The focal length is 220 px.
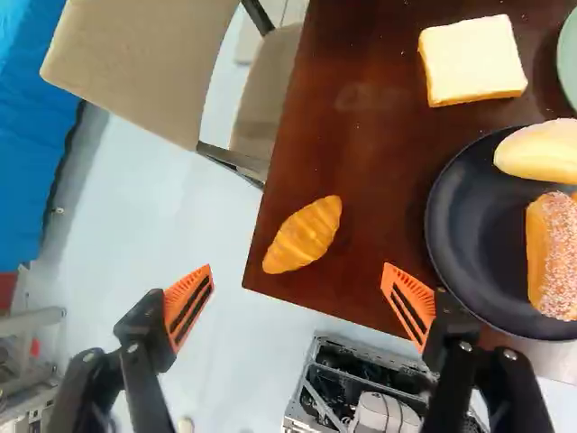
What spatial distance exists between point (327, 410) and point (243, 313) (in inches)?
26.78

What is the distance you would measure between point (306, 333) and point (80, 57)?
3.774 feet

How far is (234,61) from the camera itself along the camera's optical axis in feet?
4.009

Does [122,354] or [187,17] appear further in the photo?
[187,17]

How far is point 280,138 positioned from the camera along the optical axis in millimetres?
346

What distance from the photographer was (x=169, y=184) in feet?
4.245

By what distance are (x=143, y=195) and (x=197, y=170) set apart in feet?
1.347

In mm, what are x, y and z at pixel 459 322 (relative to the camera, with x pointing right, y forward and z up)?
(86, 113, -52)

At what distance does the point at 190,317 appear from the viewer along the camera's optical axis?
0.474 feet

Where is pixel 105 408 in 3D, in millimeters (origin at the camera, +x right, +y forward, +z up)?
(-90, 96, -86)

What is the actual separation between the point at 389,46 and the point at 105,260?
1802 mm

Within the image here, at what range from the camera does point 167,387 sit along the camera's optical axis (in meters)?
1.218

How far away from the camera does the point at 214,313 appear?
1177 millimetres

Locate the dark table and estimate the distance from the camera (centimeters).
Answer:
(361, 154), 31.6 centimeters

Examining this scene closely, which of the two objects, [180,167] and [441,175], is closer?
[441,175]

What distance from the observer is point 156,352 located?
111 millimetres

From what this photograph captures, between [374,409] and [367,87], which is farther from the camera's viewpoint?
[374,409]

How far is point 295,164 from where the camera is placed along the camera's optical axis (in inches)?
13.29

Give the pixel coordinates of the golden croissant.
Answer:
[304,236]

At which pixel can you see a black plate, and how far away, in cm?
(461,244), 27.2 cm
